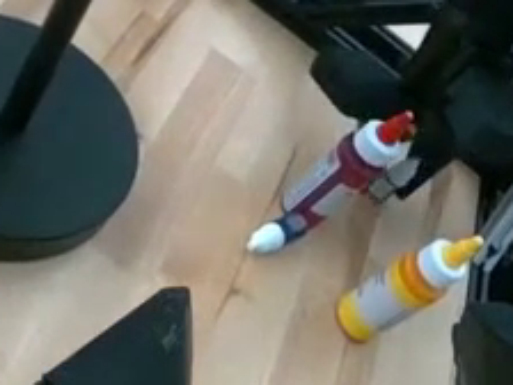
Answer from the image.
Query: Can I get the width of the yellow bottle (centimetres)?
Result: around 3.4cm
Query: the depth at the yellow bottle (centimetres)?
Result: around 45.8cm
